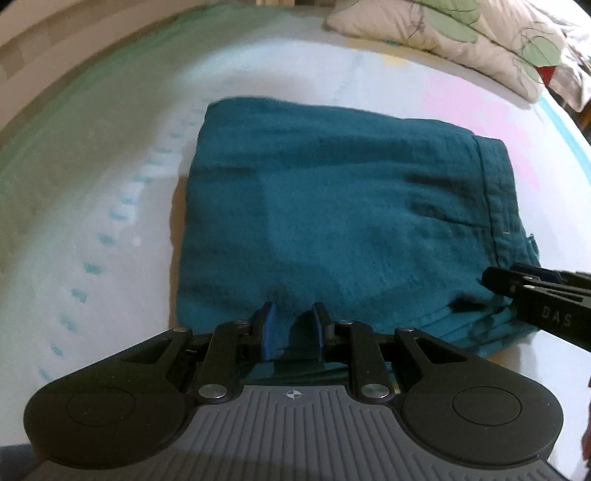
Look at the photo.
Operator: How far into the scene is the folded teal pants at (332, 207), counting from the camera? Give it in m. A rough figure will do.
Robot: 0.17
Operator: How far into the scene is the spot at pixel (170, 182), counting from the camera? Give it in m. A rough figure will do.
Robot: 0.22
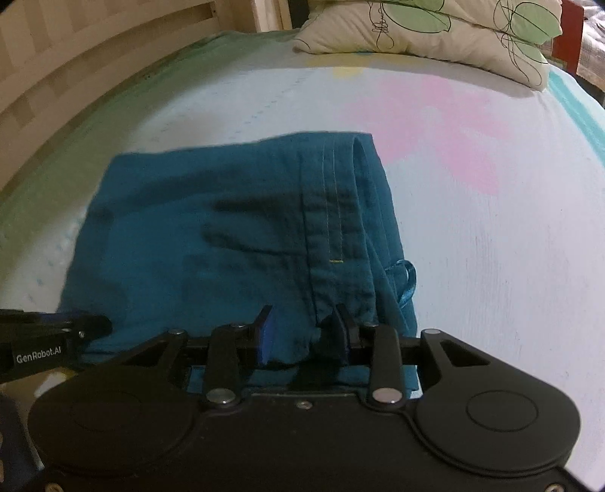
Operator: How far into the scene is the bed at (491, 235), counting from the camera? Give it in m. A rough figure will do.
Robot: 0.19
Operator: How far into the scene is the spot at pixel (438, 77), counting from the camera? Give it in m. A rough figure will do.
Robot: 0.39
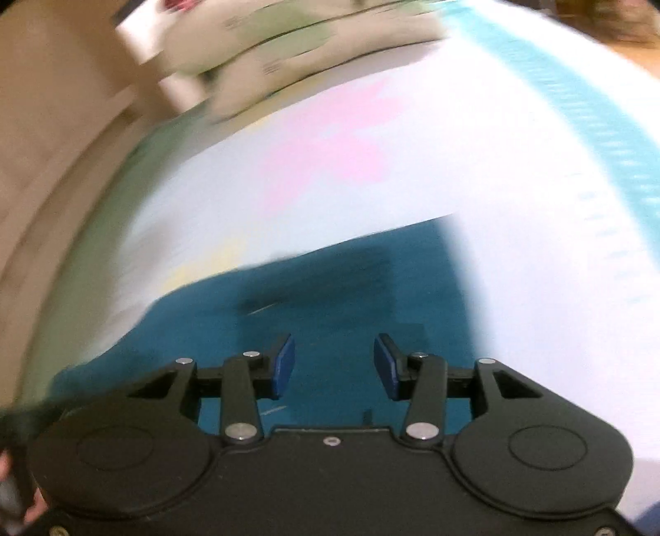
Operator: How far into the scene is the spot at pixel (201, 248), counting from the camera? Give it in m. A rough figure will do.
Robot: 0.37
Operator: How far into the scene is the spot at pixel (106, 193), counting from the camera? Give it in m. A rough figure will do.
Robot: 0.78
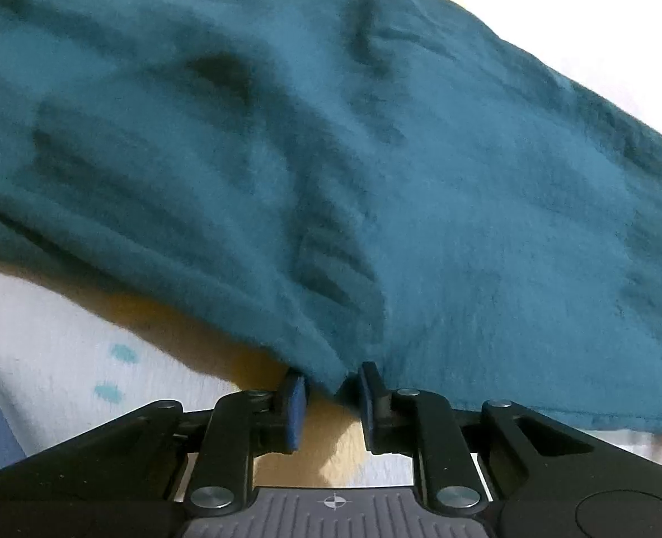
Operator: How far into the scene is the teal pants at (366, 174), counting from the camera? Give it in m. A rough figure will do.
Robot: 0.16
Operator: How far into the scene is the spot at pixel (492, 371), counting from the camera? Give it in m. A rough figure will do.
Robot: 0.15
